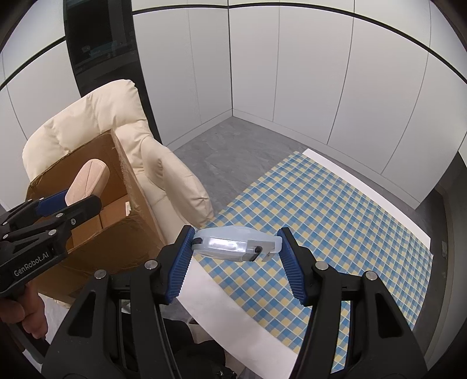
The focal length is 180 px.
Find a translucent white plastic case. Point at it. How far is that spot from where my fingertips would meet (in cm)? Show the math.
Where the fingertips would meet: pixel (235, 233), depth ≈ 12.9 cm
Translucent white plastic case: pixel (233, 242), depth ≈ 9.8 cm
Forward = object depth - fingertip depth = 9.8 - 12.9 = -3.1 cm
Right of the fingertips ≈ -0.1 cm
Down from the fingertips ≈ -0.3 cm
Distance = √(forward² + right² + down²) = √((-3.1)² + (-0.1)² + (-0.3)²) = 3.1 cm
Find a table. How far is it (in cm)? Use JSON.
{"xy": [233, 315], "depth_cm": 25.0}
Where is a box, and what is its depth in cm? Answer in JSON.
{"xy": [123, 233], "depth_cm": 20.2}
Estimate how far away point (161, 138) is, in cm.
115.3
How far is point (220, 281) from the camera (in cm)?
29.3
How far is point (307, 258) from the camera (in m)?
0.083
